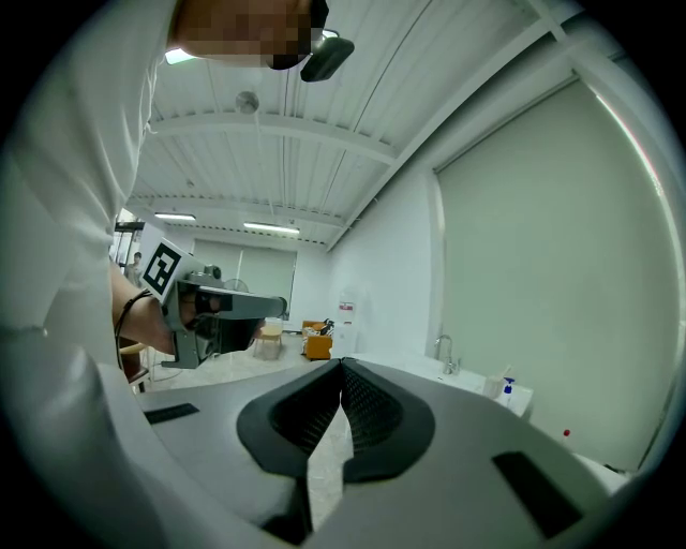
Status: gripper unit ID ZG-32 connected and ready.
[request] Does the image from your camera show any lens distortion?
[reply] Yes, it has a strong fisheye look, with curved lines and dark corners.
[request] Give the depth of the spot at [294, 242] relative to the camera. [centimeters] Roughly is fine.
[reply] Roughly 436 centimeters
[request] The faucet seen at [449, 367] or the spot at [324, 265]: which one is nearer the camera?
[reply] The faucet seen at [449, 367]
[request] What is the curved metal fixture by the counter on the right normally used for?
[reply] It is a tap, normally used to supply water for washing or filling things.
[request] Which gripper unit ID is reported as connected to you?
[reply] ZG-32
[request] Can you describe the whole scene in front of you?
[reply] Black ridged gripper fingers are in front of me in a bright, white-walled room with a beamed ceiling. On the left, a person in light clothing has a grey device with a square black-and-white marker at their hand. A counter with a tap and a large pale blind are on the right, and an orange piece of furniture stands in the background.
